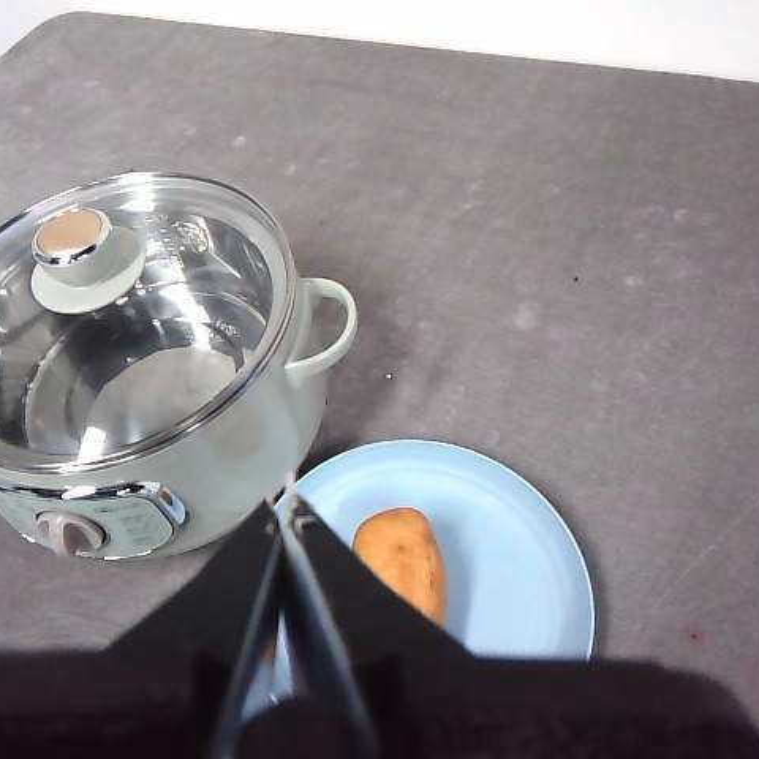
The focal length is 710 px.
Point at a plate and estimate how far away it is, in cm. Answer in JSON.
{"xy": [519, 585], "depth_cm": 42.4}
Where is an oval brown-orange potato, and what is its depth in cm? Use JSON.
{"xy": [396, 544], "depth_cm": 40.1}
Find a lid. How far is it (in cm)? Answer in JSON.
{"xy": [76, 336], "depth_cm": 52.7}
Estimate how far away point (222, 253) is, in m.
0.505
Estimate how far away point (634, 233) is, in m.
0.572
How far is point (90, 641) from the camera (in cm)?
45.7
